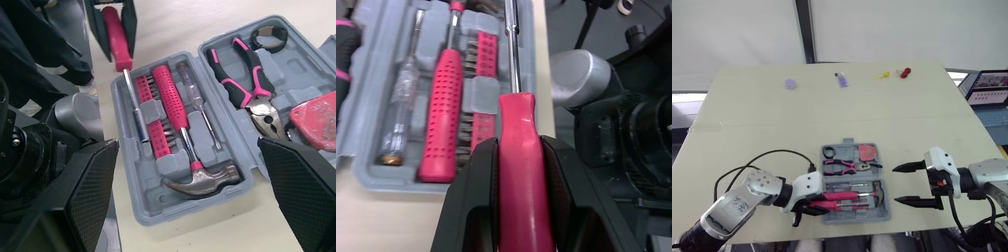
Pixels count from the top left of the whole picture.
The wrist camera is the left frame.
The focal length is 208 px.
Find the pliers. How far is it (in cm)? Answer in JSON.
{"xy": [255, 102], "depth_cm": 22.6}
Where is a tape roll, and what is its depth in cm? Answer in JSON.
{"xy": [253, 38], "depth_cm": 27.1}
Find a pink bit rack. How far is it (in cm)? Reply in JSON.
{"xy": [145, 86], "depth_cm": 27.8}
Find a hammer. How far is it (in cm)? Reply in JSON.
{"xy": [175, 113], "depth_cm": 24.3}
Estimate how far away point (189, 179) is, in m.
0.214
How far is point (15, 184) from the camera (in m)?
0.256
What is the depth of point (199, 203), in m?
0.193
